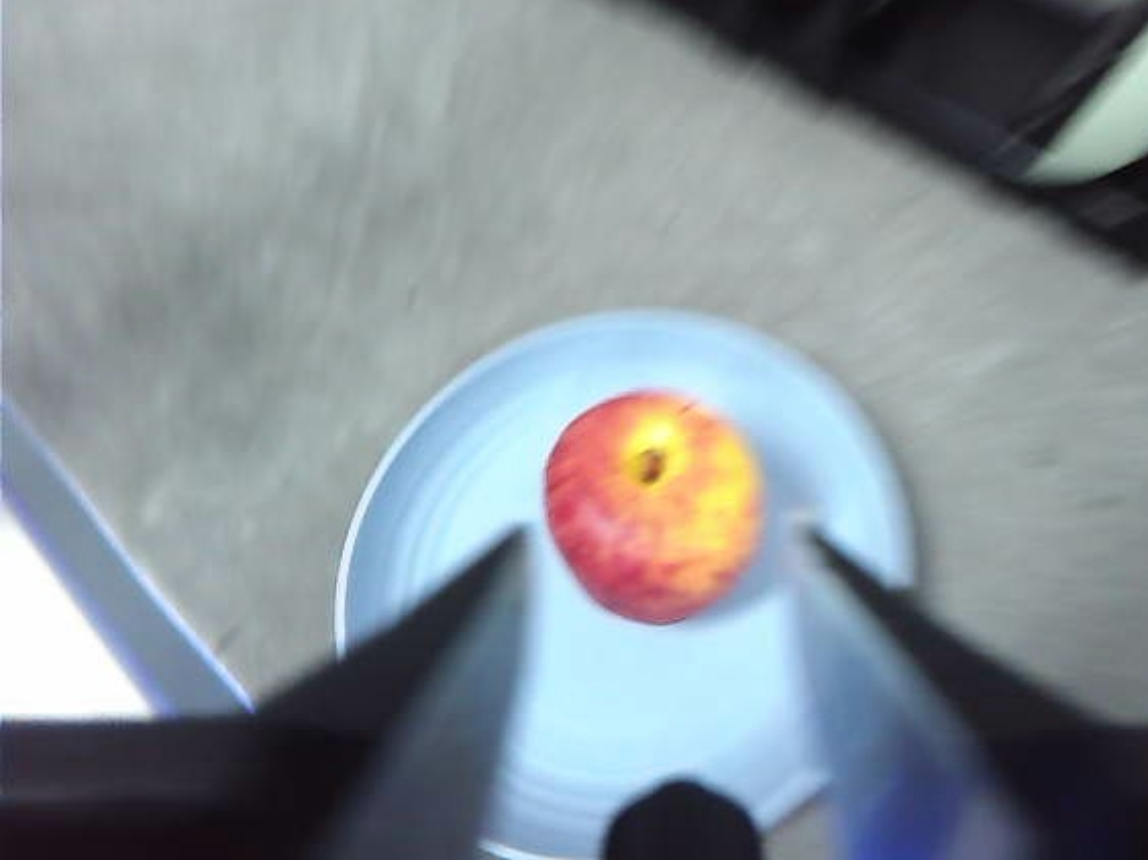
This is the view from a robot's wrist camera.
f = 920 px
(1) will need to grip the apple at column 649, row 477, how wide is it
Solution: About 2.6 inches, judging by the image.
(2) Give the depth of the blue plate relative to the camera.
Solution: 12.7 inches or so.
(3) Work out how far the blue plate at column 627, row 706 is from the apple at column 649, row 477.
Solution: Roughly 3.6 inches.
